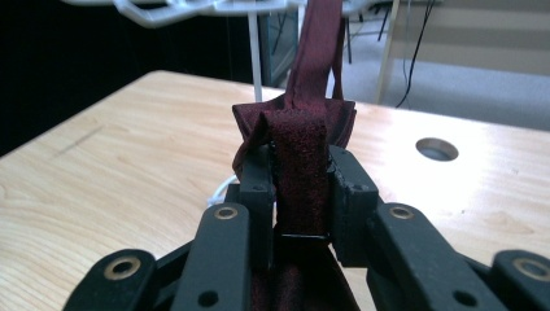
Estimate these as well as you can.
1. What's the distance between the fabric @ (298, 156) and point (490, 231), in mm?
about 270 millimeters
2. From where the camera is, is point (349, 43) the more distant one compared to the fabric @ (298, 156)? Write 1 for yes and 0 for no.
1
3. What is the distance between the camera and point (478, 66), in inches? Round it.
about 48 inches
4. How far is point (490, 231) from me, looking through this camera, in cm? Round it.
about 26 centimeters
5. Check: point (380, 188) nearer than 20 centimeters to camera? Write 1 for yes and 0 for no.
0
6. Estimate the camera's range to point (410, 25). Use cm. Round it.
about 124 centimeters
